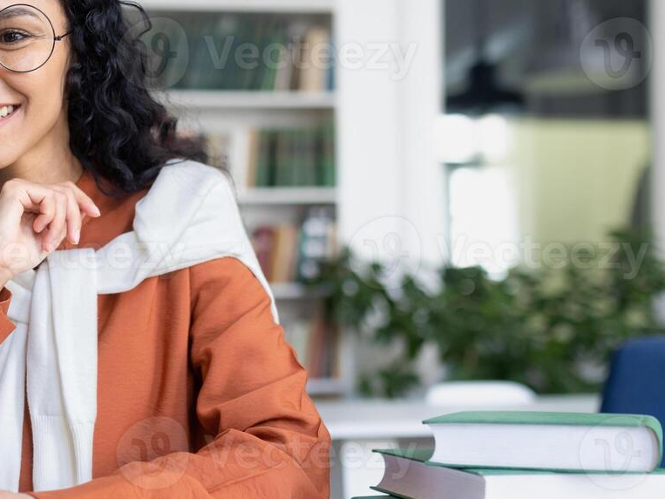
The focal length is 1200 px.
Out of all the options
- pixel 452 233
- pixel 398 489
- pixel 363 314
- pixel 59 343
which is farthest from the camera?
pixel 452 233

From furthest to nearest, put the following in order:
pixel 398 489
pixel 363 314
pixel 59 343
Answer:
pixel 363 314
pixel 59 343
pixel 398 489

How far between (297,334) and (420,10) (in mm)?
1333

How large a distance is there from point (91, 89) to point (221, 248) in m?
0.34

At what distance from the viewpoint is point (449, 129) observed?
5665 millimetres

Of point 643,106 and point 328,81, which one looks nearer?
point 328,81

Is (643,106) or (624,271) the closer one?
(624,271)

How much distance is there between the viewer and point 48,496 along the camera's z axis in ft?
3.32

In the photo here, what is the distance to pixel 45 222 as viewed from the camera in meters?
1.33

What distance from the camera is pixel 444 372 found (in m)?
4.68

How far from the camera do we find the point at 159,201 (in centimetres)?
150

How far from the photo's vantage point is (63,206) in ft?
4.40

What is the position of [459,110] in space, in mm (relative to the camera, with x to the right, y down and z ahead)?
(586, -645, 5668)

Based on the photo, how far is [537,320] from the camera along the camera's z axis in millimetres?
4395

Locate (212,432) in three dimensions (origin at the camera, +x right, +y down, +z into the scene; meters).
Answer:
(-0.14, 0.22, 1.40)

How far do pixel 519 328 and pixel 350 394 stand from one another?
0.71m

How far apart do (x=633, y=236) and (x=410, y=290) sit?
3.25 feet

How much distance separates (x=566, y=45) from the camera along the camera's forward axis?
5183mm

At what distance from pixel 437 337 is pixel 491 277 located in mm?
309

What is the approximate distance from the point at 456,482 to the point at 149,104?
855 millimetres

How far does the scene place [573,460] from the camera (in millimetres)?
1056

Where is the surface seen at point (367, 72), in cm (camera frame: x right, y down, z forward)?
(13, -67, 463)

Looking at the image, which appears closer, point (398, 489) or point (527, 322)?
point (398, 489)
